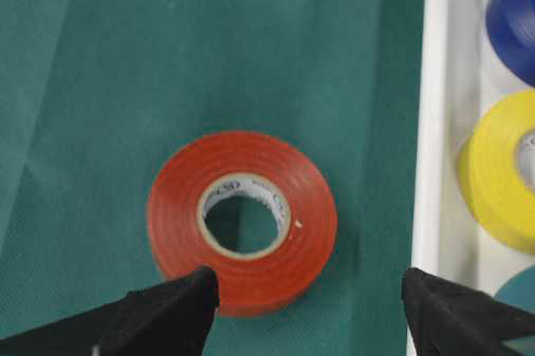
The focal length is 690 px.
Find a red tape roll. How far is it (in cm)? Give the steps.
Position in the image: (174, 222)
Edge pixels: (163, 168), (321, 272)
Size in pixels = √((321 − 163)² + (272 − 168)²) = 189 px
Actual size ≈ 7.4 cm
Depth = focal length × actual size ÷ size in pixels = 690 × 7.4 ÷ 189 = 27.0 cm
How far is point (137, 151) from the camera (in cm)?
28.8
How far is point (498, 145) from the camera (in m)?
0.298
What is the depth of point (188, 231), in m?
0.264
